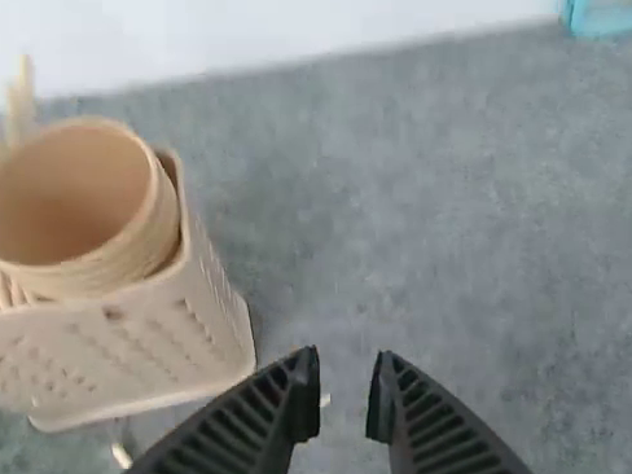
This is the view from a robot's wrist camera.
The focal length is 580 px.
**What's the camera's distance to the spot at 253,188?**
0.462 metres.

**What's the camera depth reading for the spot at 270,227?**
0.440 metres.

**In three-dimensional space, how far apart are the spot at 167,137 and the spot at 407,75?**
0.209 metres.

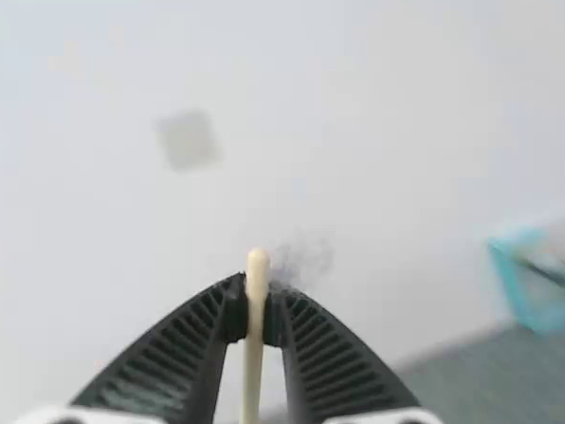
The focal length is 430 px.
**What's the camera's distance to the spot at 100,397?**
0.079 metres.

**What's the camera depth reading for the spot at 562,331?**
0.528 metres.

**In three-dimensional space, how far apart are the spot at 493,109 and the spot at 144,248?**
0.426 metres.

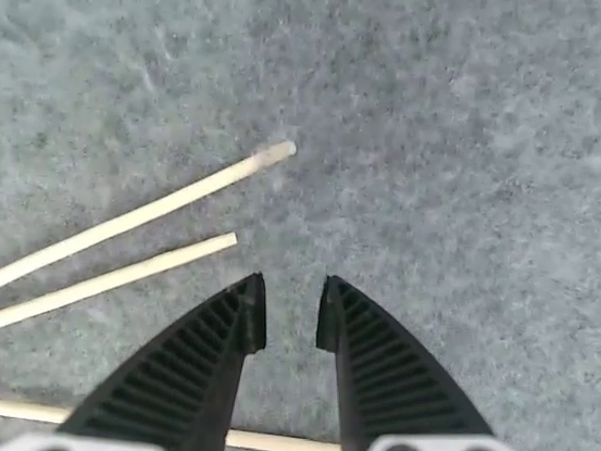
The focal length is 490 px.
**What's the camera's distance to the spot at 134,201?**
0.179 metres.

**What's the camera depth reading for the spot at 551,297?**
0.182 metres.

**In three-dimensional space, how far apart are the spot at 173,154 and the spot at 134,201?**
0.023 metres.

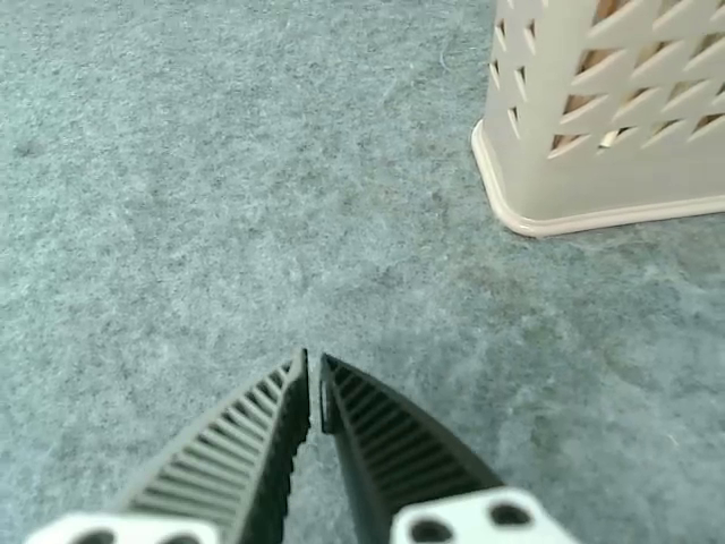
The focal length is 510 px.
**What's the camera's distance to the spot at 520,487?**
0.155 metres.

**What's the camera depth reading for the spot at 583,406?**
0.164 metres.

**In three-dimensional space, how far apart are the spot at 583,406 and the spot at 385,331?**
0.069 metres.

